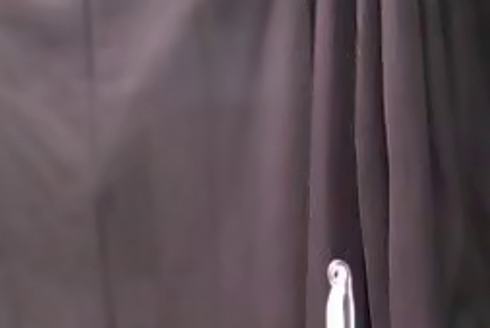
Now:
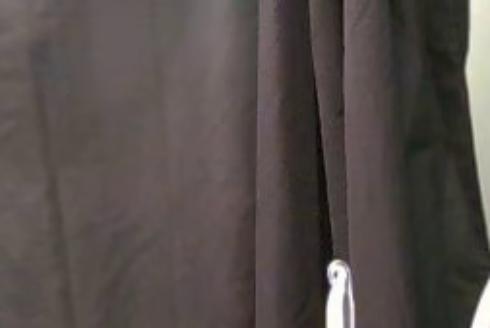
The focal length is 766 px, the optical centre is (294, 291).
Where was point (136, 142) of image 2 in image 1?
[192, 284]
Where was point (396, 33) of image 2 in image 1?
[440, 198]
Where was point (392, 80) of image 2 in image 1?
[436, 243]
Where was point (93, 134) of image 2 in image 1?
[152, 276]
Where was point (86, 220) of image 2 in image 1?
out of view
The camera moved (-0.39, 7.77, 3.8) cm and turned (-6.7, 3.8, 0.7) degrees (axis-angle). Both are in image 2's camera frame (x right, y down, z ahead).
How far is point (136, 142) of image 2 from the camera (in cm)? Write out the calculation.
Match in image 1: (192, 284)
Lens distortion: small
Without the rotation = (192, 284) rotated by (6.7, -3.8, -0.7) degrees = (138, 195)
Parallax in y = 195 - 142 = 53 px
Pixels from centre = 195 - 291 = -96 px
Depth = (focal length * move down - pixels from centre * move ahead) / parallax = (766 * 7.77 - (-96) * 3.8) / 53 = (5951.82 - (-364.8)) / 53 = 6316.62 / 53 = 119.2 cm
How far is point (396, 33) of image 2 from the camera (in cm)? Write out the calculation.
Match in image 1: (440, 198)
Lens distortion: small
Without the rotation = (440, 198) rotated by (6.7, -3.8, -0.7) degrees = (389, 105)
Parallax in y = 105 - 33 = 72 px
Pixels from centre = 105 - 291 = -186 px
Depth = (focal length * move down - pixels from centre * move ahead) / parallax = (766 * 7.77 - (-186) * 3.8) / 72 = (5951.82 - (-706.8)) / 72 = 6658.62 / 72 = 92.5 cm
